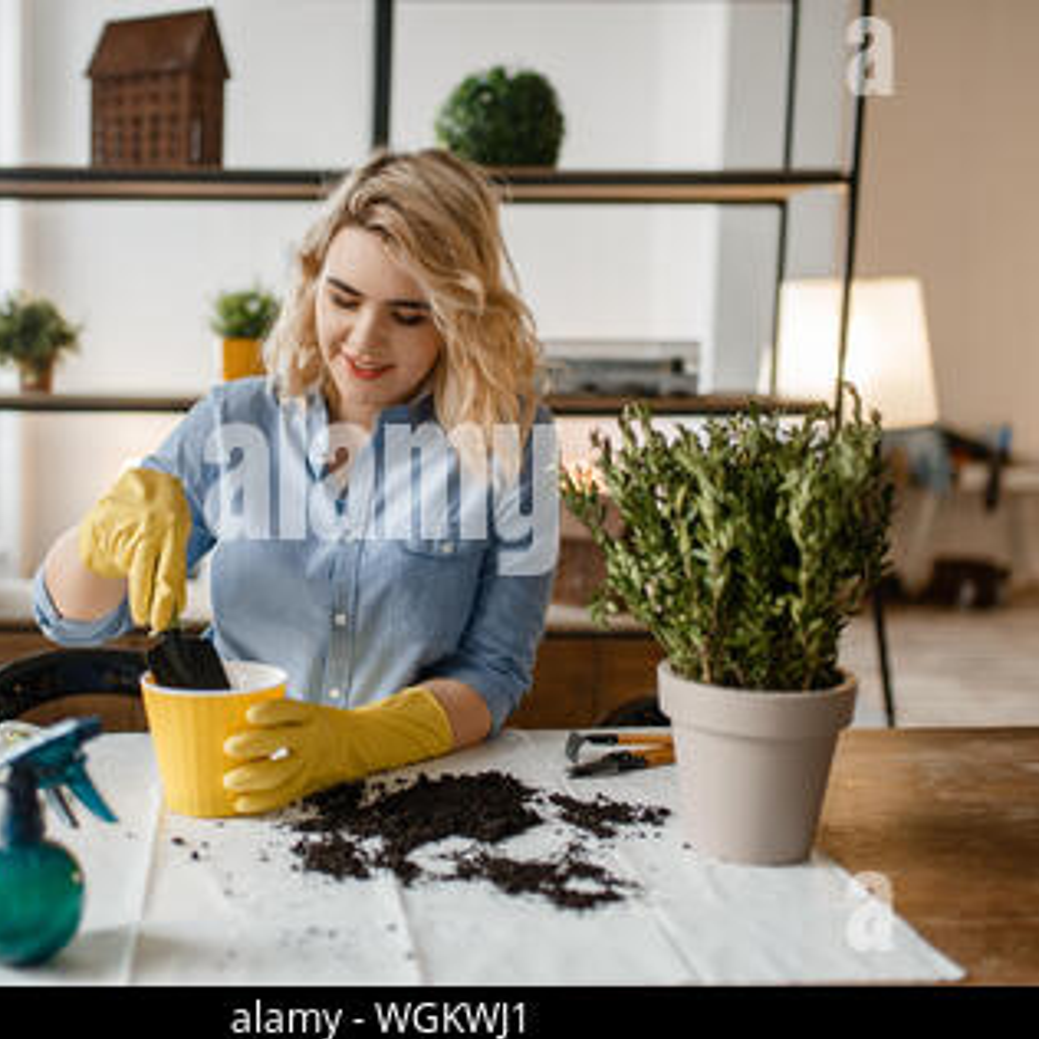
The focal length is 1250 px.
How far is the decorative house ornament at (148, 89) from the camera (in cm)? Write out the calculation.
Endpoints: (157, 13), (157, 170)
Real span ≈ 30.8 cm
Apparent span = 170 - 13 = 157 px
Depth = focal length · real span / apparent span = 1250 · 30.8 / 157 = 245.2 cm
